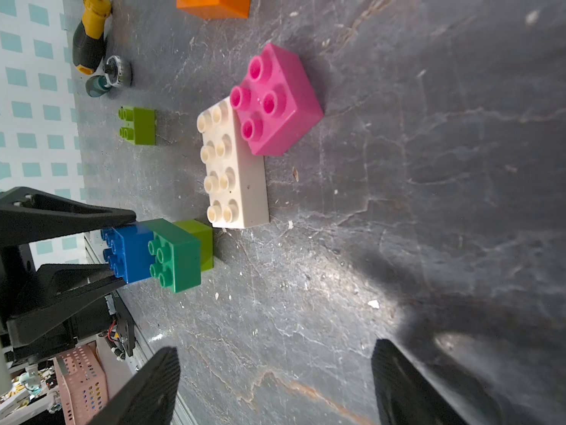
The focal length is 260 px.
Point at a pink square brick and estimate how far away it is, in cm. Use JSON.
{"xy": [274, 102], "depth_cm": 10.4}
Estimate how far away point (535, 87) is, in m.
0.067
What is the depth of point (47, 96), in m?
0.570
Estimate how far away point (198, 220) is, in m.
0.212
